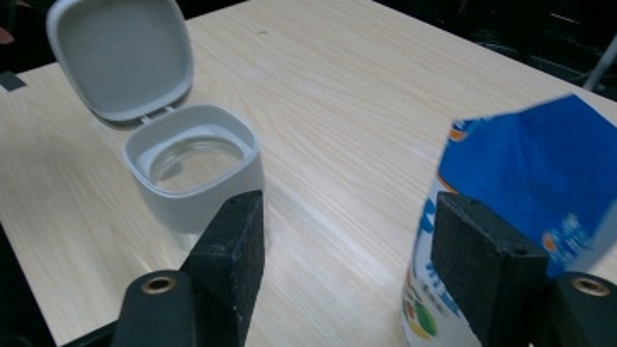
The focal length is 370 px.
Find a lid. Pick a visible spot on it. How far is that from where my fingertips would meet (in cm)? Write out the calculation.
Where the fingertips would meet: pixel (346, 216), depth ≈ 11.2 cm
Lid: pixel (116, 29), depth ≈ 21.1 cm
Ahead = object depth - fingertip depth = 21.1 - 11.2 = 9.9 cm
Right of the fingertips ≈ -12.4 cm
Down from the fingertips ≈ -10.2 cm
Total distance = sqrt(ahead^2 + right^2 + down^2) = sqrt(9.9^2 + (-12.4)^2 + (-10.2)^2) = 18.9 cm
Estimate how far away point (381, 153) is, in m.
0.375
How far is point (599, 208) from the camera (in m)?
0.107
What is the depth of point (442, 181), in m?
0.162
